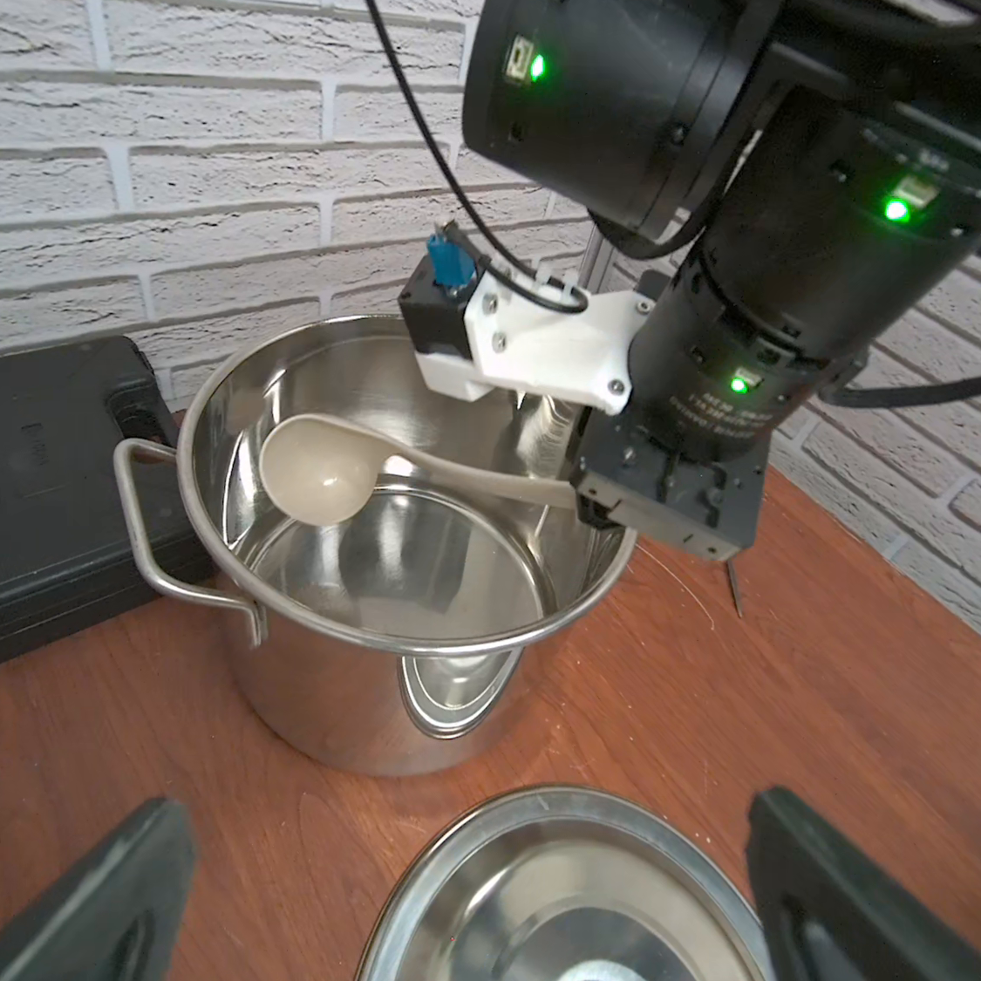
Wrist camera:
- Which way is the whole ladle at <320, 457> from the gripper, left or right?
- left
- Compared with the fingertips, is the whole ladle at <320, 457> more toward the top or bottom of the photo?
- top
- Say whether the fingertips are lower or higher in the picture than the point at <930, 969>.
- higher
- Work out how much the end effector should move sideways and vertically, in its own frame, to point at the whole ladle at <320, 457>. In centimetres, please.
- left: 9.4cm, down: 6.4cm
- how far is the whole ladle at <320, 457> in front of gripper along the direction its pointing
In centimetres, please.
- 26.6cm
